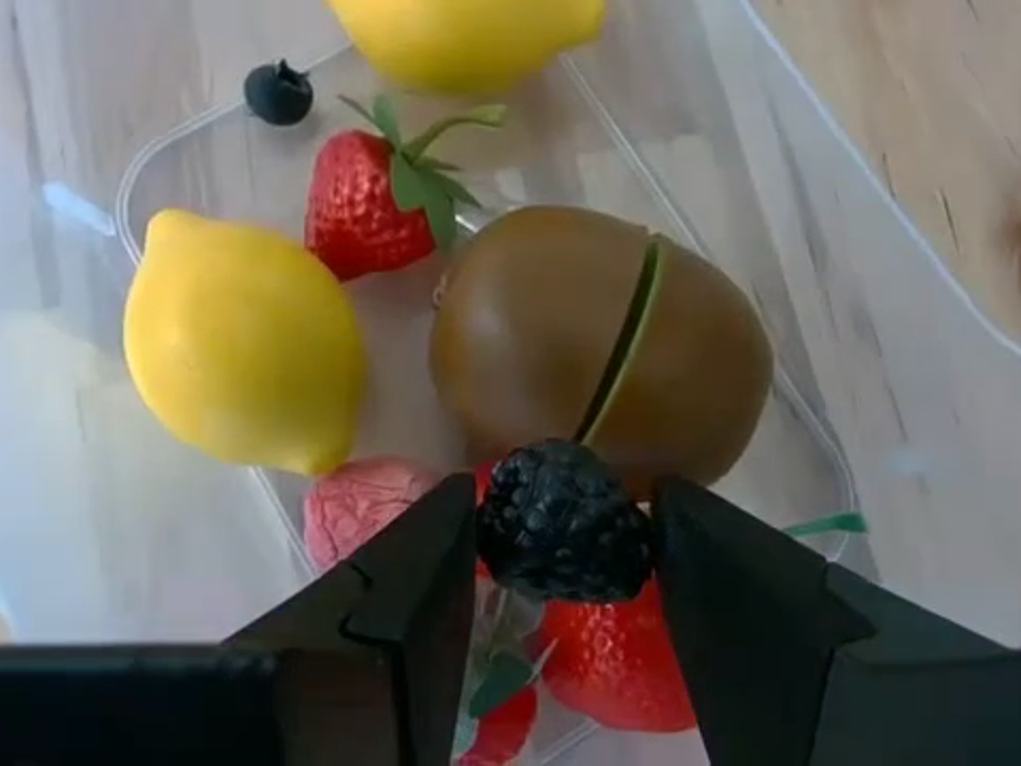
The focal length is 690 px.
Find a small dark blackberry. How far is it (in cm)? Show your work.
Pixel: (562, 528)
Edge pixels: (565, 441), (565, 598)
Span in the image = 598 - 441 = 157 px
Real span ≈ 2.2 cm
Distance = focal length * real span / span in the image = 690 * 2.2 / 157 = 9.7 cm
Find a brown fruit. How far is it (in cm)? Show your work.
Pixel: (600, 341)
Edge pixels: (444, 305), (766, 395)
Span in the image = sqrt((766 - 444)^2 + (395 - 305)^2) = 334 px
Real span ≈ 6.2 cm
Distance = focal length * real span / span in the image = 690 * 6.2 / 334 = 12.8 cm
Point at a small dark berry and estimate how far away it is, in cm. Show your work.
Pixel: (279, 94)
Edge pixels: (245, 92), (311, 92)
Span in the image = 311 - 245 = 66 px
Real span ≈ 1.5 cm
Distance = focal length * real span / span in the image = 690 * 1.5 / 66 = 15.7 cm
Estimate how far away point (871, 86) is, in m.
0.18
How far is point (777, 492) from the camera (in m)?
0.16
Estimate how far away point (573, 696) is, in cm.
13.1
